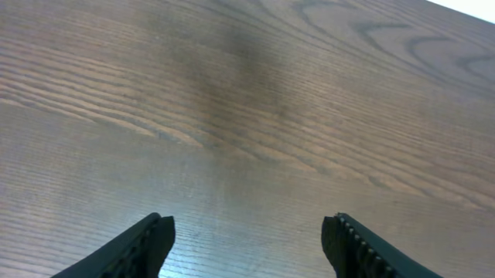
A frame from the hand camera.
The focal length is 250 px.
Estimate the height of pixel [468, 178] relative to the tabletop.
Roughly 0.0 cm
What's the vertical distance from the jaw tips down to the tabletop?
Roughly 23.3 cm
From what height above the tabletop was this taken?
Roughly 33.1 cm
